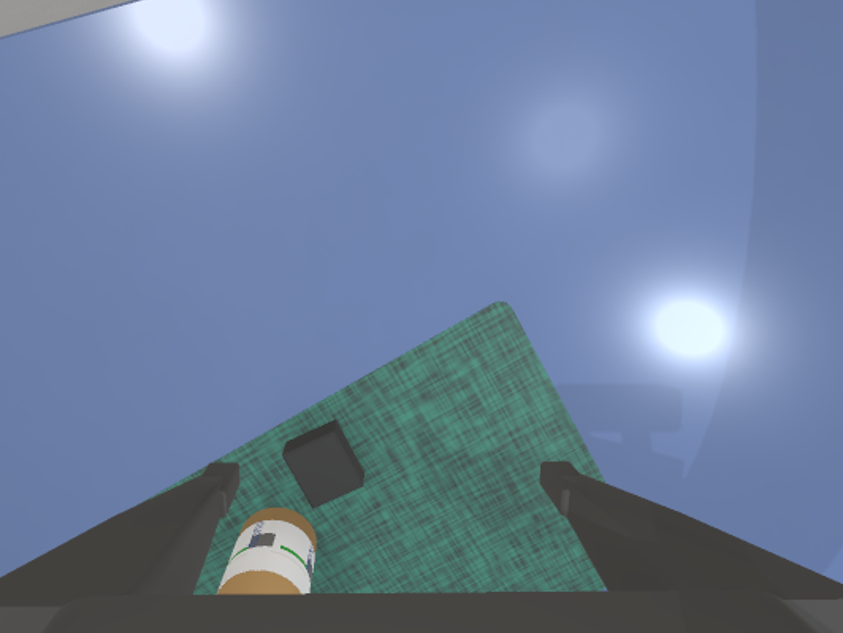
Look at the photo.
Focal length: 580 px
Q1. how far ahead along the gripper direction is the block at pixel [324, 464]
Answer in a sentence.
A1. The remaining forward travel before the fingers are even with the block at pixel [324, 464] is 17.2 cm.

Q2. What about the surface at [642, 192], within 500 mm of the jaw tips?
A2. yes

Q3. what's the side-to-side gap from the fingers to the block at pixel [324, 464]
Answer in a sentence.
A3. Seen from the wrist camera, the block at pixel [324, 464] is offset from the fingertips by 2.8 cm left.

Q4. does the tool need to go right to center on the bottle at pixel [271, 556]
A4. no

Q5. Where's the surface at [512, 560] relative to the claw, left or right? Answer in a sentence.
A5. Relative to the gripper, the surface at [512, 560] is on the right.

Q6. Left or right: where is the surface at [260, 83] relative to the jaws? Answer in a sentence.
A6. To reach the surface at [260, 83], the hand has to go left.

